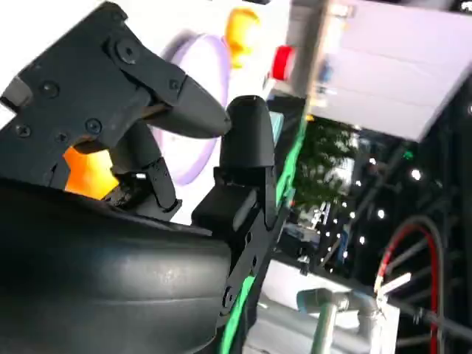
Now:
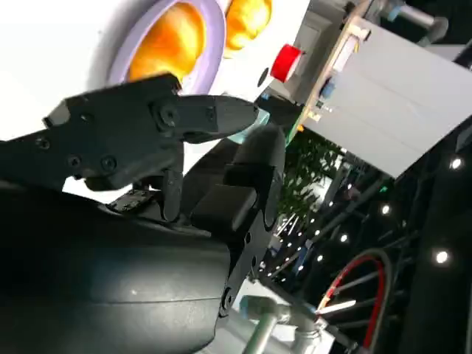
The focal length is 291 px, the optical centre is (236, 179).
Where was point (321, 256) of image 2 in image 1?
[362, 237]
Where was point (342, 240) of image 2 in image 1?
[380, 216]
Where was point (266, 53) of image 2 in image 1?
[264, 61]
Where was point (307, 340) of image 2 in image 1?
[372, 322]
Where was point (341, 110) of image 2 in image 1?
[344, 89]
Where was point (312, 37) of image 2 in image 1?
[300, 29]
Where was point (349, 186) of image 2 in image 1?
[373, 161]
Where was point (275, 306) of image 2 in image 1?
[332, 295]
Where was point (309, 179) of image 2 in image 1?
[330, 165]
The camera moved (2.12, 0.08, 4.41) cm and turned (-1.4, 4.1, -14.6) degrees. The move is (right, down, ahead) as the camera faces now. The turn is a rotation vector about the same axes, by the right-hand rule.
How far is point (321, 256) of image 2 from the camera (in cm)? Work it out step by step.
Same point in image 1: (362, 237)
Lens distortion: small
Without the rotation = (362, 237) rotated by (1.4, -4.1, 14.6) degrees = (321, 255)
Parallax in y = 255 - 256 = -1 px, too small to triangulate
Depth ≈ 525.0 cm
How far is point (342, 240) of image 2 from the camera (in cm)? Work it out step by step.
Same point in image 1: (380, 216)
Lens distortion: small
Without the rotation = (380, 216) rotated by (1.4, -4.1, 14.6) degrees = (342, 239)
Parallax in y = 239 - 240 = -1 px, too small to triangulate
Depth ≈ 508.4 cm
